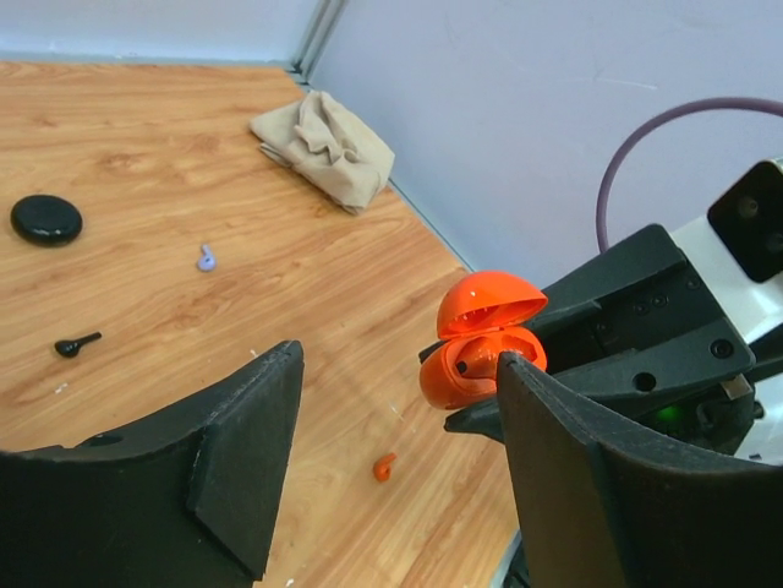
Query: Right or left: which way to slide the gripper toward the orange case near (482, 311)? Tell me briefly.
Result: Confirmed: right.
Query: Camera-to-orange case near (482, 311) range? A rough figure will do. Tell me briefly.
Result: About 6 in.
